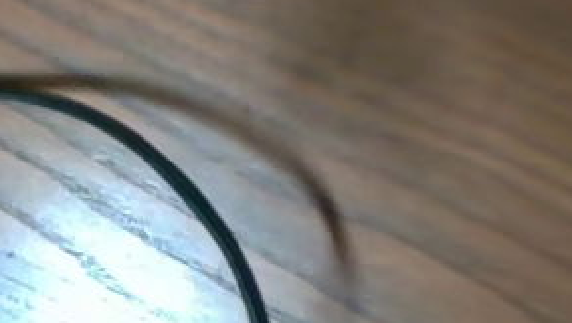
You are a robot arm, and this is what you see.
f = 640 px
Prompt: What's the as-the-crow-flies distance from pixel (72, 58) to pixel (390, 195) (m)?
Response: 0.096 m

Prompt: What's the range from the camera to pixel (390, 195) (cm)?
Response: 17.7 cm

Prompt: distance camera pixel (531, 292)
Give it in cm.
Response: 17.9 cm

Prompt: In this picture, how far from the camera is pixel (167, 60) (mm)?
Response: 176 mm

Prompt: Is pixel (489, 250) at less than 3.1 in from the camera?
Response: no

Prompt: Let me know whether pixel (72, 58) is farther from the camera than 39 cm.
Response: no

